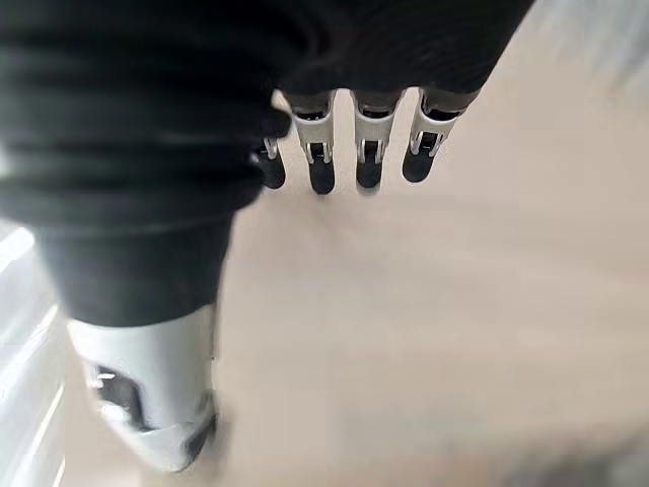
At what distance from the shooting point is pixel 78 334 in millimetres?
65

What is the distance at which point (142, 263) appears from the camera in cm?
5.8

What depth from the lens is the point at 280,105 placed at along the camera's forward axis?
17.9 centimetres

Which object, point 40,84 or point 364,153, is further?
point 364,153

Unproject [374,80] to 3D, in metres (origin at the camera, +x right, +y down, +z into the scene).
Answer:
(0.016, -0.043, 0.077)

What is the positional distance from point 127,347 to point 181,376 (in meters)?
0.046

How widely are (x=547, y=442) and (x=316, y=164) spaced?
284 millimetres

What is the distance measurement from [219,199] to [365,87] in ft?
0.168

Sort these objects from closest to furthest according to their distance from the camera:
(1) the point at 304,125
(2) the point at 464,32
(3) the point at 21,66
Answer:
1. (3) the point at 21,66
2. (2) the point at 464,32
3. (1) the point at 304,125

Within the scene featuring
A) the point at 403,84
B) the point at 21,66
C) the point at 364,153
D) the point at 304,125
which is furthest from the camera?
the point at 364,153

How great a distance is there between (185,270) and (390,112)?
11.6 cm

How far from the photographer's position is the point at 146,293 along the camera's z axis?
0.062 metres

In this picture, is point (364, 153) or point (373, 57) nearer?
point (373, 57)

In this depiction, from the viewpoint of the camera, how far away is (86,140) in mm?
44

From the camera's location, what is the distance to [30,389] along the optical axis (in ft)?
0.802

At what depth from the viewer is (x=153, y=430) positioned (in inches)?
4.67

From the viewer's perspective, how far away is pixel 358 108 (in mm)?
127

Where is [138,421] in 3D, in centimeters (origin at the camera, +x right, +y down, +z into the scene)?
(-6.1, 5.8, 11.5)

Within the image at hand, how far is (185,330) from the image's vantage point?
0.077 m

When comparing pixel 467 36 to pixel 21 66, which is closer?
pixel 21 66

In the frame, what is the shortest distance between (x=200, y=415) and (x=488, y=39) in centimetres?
14.8

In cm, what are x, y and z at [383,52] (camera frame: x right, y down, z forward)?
(1.5, -4.1, 6.3)

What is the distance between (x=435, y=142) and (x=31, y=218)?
0.169m
